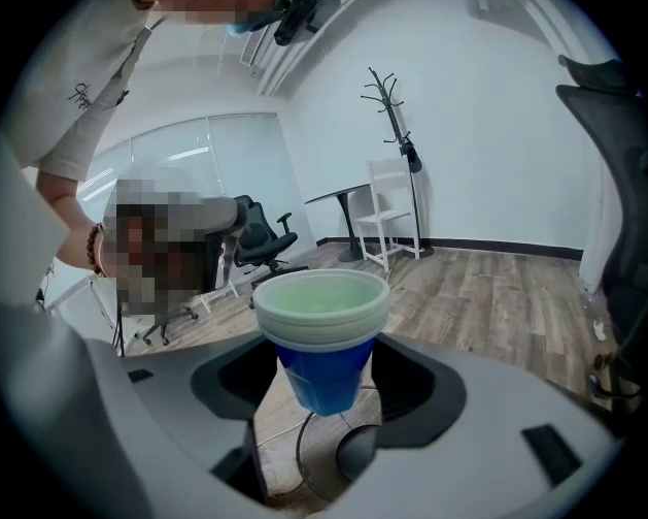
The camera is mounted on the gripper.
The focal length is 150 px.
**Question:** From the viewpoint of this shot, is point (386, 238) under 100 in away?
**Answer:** Yes

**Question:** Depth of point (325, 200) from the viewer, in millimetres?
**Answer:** 2227 mm

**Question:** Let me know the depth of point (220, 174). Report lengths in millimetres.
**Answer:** 1652 mm

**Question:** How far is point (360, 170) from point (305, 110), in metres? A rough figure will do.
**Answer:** 1.33 m

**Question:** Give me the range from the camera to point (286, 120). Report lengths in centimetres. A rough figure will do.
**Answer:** 198 cm

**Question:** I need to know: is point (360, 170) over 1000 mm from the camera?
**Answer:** Yes

